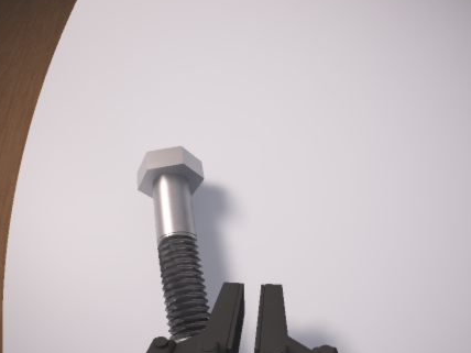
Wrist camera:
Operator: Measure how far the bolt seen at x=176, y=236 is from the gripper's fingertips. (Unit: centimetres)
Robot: ~4.4 cm.
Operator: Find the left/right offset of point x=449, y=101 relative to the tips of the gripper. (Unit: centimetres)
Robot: Right by 15.2 cm.
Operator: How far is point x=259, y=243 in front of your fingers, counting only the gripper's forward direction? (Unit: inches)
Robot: ~1.6 in.
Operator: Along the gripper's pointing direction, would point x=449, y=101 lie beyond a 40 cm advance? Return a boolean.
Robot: False
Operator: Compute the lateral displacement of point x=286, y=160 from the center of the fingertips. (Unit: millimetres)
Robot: Right by 15 mm.
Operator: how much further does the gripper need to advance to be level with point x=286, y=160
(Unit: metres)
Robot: ~0.084 m.
